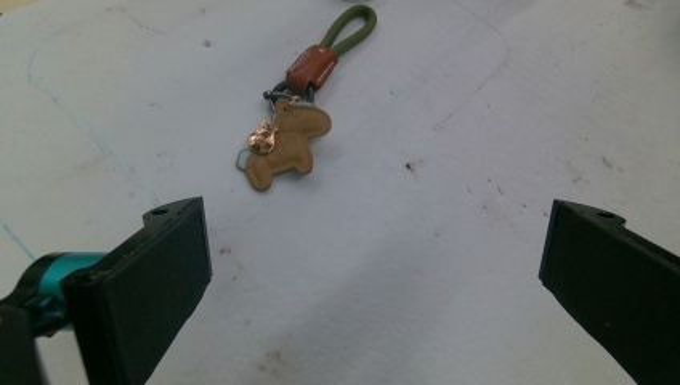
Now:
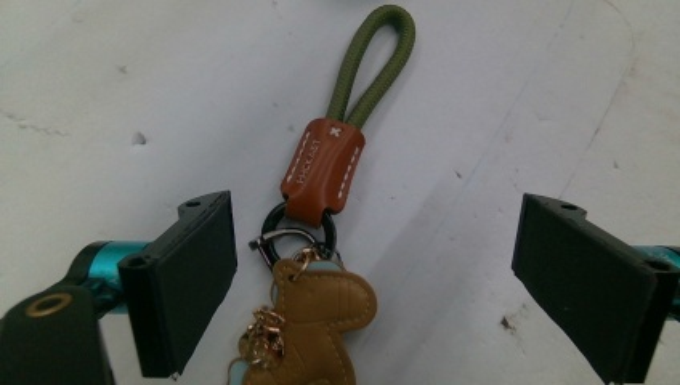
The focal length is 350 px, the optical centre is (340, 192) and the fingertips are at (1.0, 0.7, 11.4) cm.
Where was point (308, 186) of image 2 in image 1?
[301, 71]
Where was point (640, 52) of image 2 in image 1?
[512, 56]
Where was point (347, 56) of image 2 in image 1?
[335, 23]
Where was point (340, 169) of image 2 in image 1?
[321, 68]
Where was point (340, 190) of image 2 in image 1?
[320, 77]
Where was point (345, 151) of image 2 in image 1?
[326, 61]
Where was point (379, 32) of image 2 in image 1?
[355, 20]
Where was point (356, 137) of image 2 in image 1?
[333, 57]
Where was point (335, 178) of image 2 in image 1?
[317, 71]
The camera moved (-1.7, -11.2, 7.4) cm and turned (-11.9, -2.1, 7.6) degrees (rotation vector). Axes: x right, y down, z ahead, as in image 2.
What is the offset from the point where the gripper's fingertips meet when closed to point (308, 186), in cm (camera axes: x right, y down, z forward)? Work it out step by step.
In image 1: (301, 71)
Lens distortion: small
With the camera's turn undone = (301, 71) rotated by (11.9, 2.1, -7.6) degrees = (288, -11)
Shift in y = -11 - 186 = -197 px
Pixels from centre = -11 - 192 = -203 px
Depth = (focal length · move down - pixels from centre · move ahead) / shift = (350 · (-11.2) - (-203) · 7.4) / (-197) = (-3920 - (-1502.2)) / (-197) = -2417.8 / (-197) = 12.3 cm
Right of the camera = (x - centre x) · depth / focal length = (308 - 340) · 12.3 / 350 = -1.1 cm
Down from the camera = (y - centre y) · depth / focal length = (186 - 192) · 12.3 / 350 = -0.2 cm
From the fingertips = (right, down, depth) - fingertips = (-1.1, -0.2, 12.3) - (1.0, 0.7, 11.4) = (-2.1, -0.9, 0.9) cm
Between the fingers? maybe
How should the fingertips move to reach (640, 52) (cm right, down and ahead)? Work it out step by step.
In image 1: (512, 56)
Lens distortion: small
With the camera's turn undone = (512, 56) rotated by (11.9, 2.1, -7.6) degrees = (523, -67)
Shift in y = -67 - 52 = -119 px
Pixels from centre = -67 - 192 = -259 px
Depth = (focal length · move down - pixels from centre · move ahead) / shift = (350 · (-11.2) - (-259) · 7.4) / (-119) = (-3920 - (-1916.6)) / (-119) = -2003.4 / (-119) = 16.8 cm
Right of the camera ≈ 14.6 cm
Down from the camera ≈ -6.8 cm
From the fingertips = (right, down, depth) - fingertips = (14.6, -6.8, 16.8) - (1.0, 0.7, 11.4) = (13.6, -7.5, 5.4) cm
Between the fingers? no
